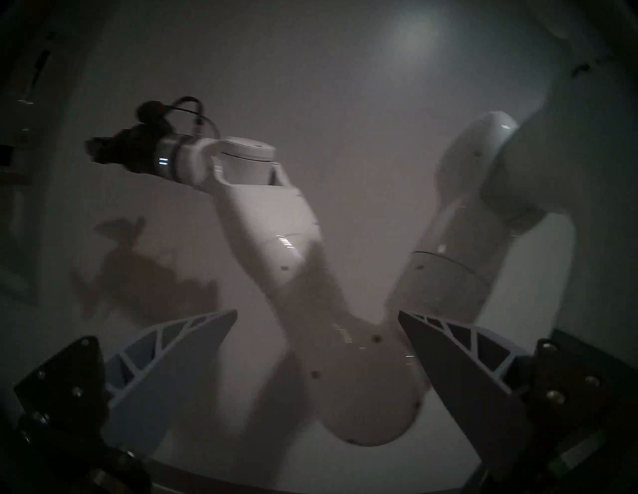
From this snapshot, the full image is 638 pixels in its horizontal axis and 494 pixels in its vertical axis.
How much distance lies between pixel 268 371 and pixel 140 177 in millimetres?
590

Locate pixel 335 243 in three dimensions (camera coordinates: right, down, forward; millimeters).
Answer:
(43, -11, 573)

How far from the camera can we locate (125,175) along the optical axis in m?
0.542

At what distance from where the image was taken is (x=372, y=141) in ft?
1.820

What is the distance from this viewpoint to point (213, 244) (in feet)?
1.868

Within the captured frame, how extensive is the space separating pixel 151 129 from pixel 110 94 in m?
0.363

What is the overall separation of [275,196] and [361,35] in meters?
0.566

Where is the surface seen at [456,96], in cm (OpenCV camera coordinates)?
(34.9, -38.5, 54.8)

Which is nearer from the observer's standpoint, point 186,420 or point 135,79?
point 135,79

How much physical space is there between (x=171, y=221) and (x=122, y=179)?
0.586 feet

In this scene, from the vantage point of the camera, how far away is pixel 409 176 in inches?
22.22

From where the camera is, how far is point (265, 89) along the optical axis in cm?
53.8

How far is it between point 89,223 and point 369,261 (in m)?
0.734

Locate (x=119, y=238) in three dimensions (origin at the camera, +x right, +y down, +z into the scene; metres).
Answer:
(-0.511, -0.024, 0.557)

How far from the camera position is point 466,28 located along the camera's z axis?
526mm

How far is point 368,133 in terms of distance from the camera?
553 millimetres

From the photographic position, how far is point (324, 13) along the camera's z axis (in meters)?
0.527

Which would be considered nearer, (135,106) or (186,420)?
(135,106)

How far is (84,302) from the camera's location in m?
0.565

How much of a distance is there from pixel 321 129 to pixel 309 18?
12.21 inches

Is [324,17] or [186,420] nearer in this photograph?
[324,17]
